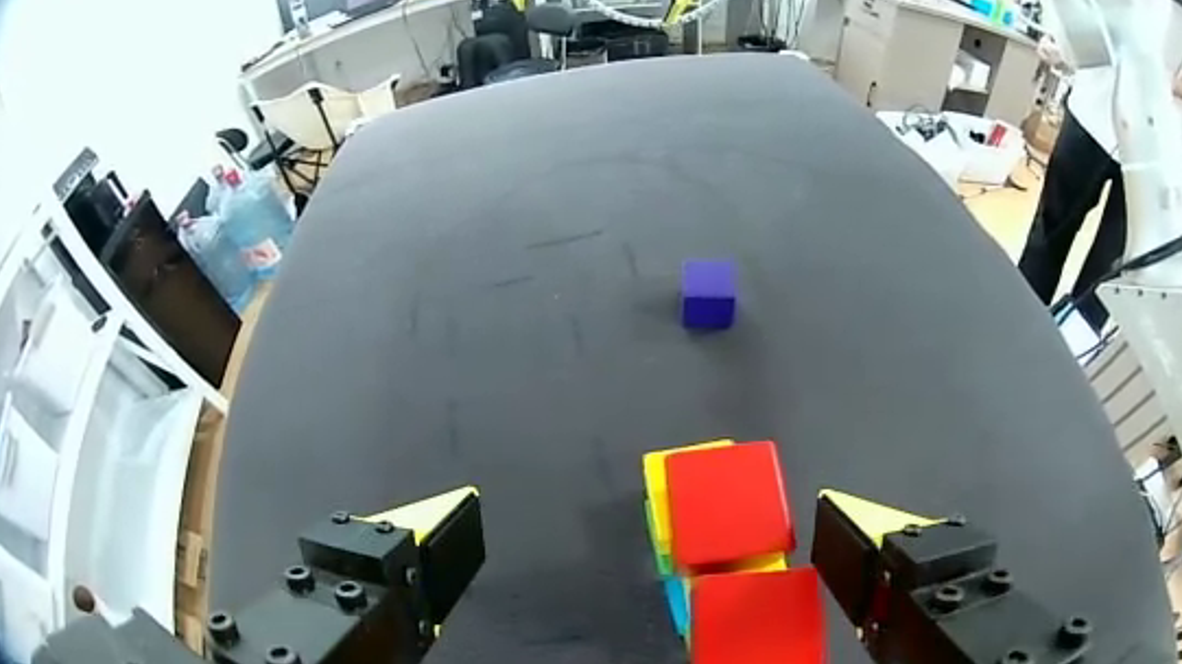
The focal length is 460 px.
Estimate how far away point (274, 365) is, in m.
0.278
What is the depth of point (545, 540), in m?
0.212
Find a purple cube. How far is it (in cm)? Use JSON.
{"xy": [708, 280], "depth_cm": 27.4}
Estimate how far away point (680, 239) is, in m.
0.342
